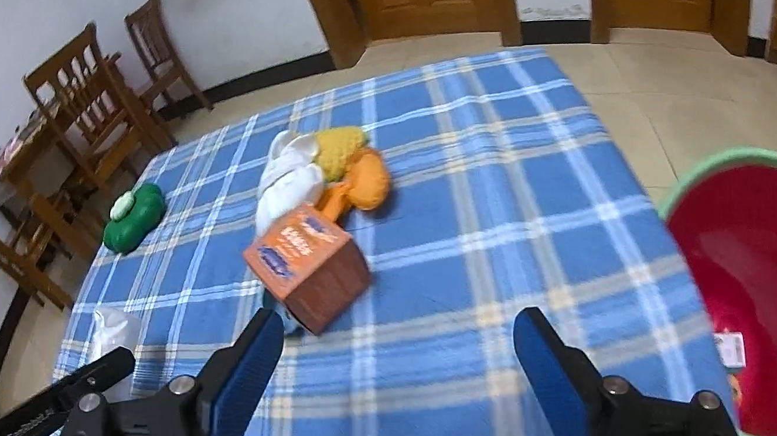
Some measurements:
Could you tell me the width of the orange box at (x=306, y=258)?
about 6.1 centimetres
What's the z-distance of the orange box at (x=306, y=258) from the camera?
about 17.0 centimetres
